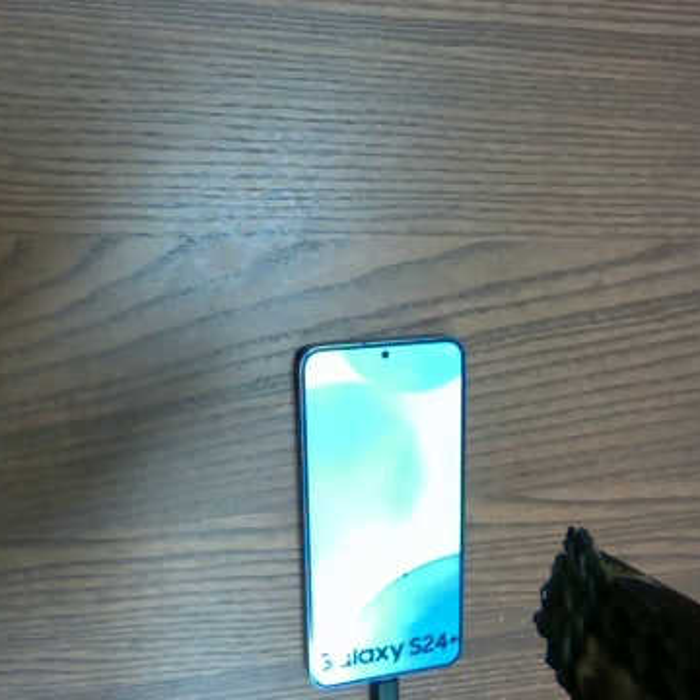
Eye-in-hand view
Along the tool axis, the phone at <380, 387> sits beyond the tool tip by 17 centimetres.
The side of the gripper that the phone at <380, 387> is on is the right.
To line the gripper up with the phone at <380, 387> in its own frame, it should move 5 centimetres right and 6 centimetres down.
